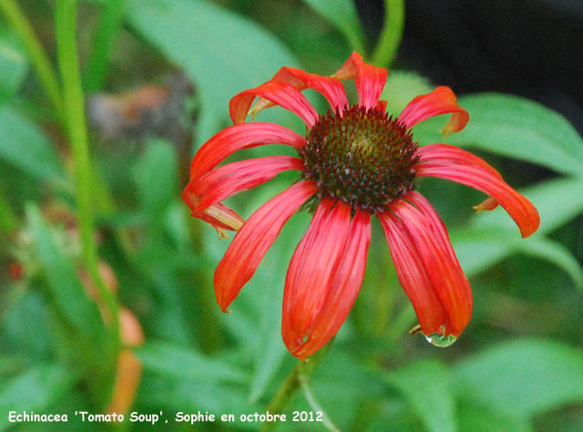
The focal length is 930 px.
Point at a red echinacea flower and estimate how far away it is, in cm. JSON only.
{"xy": [344, 200], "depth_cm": 25.7}
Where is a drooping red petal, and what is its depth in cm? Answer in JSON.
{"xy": [312, 271], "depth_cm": 23.3}
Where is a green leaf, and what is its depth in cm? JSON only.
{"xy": [269, 336], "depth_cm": 29.0}
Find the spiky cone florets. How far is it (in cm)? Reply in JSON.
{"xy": [361, 158], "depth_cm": 27.1}
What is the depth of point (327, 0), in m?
0.35
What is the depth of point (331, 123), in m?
0.27
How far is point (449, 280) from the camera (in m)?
0.24
